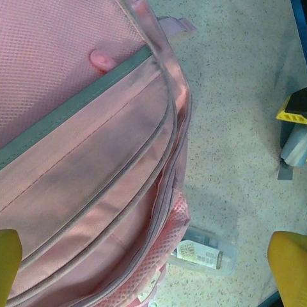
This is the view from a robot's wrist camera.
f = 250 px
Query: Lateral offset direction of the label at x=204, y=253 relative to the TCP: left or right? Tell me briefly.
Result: Right, I think.
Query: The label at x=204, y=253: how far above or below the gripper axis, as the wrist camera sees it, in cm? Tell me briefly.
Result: Around 16 cm down, I think.
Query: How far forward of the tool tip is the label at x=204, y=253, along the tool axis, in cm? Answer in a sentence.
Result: The label at x=204, y=253 is 14 cm ahead.
